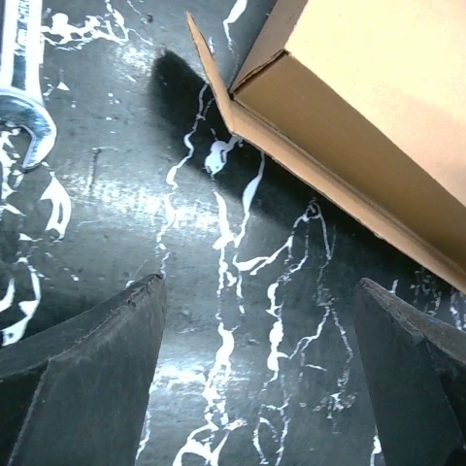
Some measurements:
### After the wrist spins the camera 180 degrees about its viewing axis, where does the box at column 416, row 101 appear, left or right?
Left.

### Would a gripper entering from the left border of the photo reach the box at column 416, row 101 sooner than one entering from the right border?
No.

